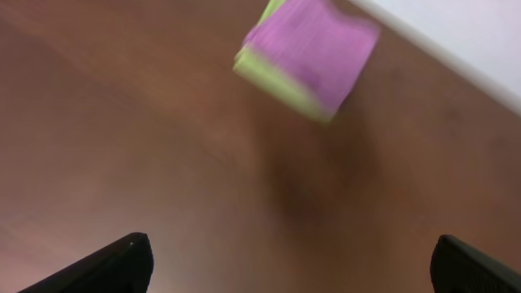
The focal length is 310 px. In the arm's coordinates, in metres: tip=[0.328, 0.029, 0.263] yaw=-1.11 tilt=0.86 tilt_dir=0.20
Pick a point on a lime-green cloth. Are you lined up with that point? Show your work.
Lime-green cloth: at (253, 66)
Where the gripper would land if lowered vertically: (217, 254)
Offset right in the image ≈ 0.027 m
Offset up in the image ≈ 0.242 m
Image right, in the arm's axes = (cos(yaw), sin(yaw)) = (cos(-1.11), sin(-1.11)) = (0.445, -0.896)
Image up, in the arm's axes = (-sin(yaw), cos(yaw)) = (0.896, 0.445)
Move = offset right × image right + offset up × image up = 0.027 × (0.445, -0.896) + 0.242 × (0.896, 0.445) = (0.229, 0.083) m
Goal = tip + move = (0.328, 0.029) + (0.229, 0.083) = (0.557, 0.112) m
Length of the move = √(0.229² + 0.083²) = 0.244 m
Lined up (within 0.02 m)? 0.244 ≥ 0.02, so no
